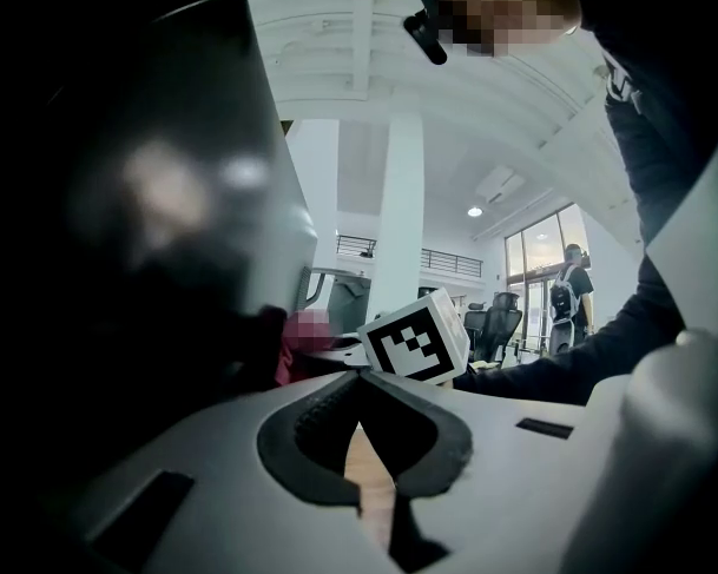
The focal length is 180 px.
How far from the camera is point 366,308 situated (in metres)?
1.268

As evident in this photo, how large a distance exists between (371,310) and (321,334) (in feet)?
1.998

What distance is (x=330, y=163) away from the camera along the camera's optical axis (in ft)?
7.872

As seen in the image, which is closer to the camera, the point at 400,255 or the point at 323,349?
the point at 323,349

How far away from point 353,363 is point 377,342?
4.2 centimetres

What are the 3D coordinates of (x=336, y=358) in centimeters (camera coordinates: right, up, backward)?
(-2.3, -7.6, -17.9)

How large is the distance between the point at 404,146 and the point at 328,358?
1258 millimetres

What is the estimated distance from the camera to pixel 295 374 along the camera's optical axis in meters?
0.193

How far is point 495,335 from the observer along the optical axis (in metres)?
1.442

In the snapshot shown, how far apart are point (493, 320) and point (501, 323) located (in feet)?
0.327

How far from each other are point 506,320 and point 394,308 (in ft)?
4.661

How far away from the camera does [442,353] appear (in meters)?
0.125

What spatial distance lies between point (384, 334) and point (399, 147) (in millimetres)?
1219

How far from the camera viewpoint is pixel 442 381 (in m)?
0.122

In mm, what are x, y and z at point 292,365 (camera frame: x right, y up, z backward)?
(-78, -94, -192)

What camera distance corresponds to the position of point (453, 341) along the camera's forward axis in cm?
12.6

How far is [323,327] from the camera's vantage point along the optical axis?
212 mm

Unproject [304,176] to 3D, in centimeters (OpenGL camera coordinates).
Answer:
(-56.0, 115.3, -161.6)

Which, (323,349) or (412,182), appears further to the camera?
(412,182)

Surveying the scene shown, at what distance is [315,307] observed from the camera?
50.48 inches
